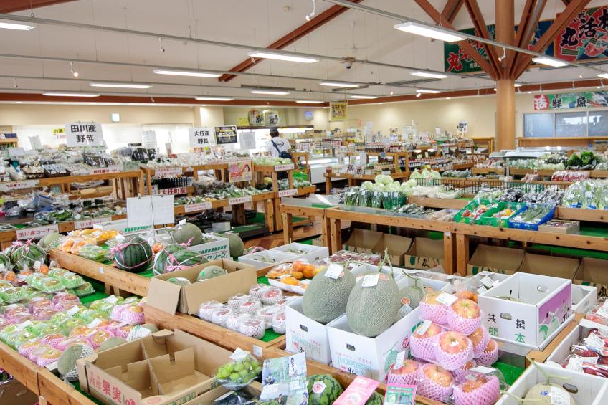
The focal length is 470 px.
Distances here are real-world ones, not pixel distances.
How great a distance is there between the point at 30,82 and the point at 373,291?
16484 mm

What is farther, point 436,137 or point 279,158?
point 436,137

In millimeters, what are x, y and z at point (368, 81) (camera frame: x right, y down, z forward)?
(2587, -4683, 17553)

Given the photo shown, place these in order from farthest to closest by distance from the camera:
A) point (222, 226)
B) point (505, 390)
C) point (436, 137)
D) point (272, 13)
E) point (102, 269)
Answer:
point (436, 137) → point (272, 13) → point (222, 226) → point (102, 269) → point (505, 390)

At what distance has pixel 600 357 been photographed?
5.46 feet

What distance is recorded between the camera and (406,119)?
65.5 ft

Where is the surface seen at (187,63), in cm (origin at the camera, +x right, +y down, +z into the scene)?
(-328, -421, 1474)

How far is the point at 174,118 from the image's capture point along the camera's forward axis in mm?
20912

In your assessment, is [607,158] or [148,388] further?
[607,158]

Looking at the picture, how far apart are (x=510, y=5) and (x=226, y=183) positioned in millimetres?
6432

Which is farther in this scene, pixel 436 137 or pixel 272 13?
pixel 436 137

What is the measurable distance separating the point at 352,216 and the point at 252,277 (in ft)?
7.11

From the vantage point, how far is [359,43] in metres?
14.4

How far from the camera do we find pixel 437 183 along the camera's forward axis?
644cm

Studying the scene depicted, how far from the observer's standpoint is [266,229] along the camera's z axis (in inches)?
345

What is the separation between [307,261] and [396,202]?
6.39 feet

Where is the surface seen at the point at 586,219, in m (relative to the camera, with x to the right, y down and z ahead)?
(2.41, 0.15, 3.58)

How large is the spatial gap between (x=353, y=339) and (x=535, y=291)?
120 centimetres

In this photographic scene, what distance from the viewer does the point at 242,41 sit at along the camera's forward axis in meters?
12.9

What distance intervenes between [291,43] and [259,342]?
41.5ft

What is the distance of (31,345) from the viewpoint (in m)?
2.73

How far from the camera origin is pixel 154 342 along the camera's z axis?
8.34 ft

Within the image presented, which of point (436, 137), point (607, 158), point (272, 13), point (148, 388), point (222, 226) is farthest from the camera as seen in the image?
point (436, 137)
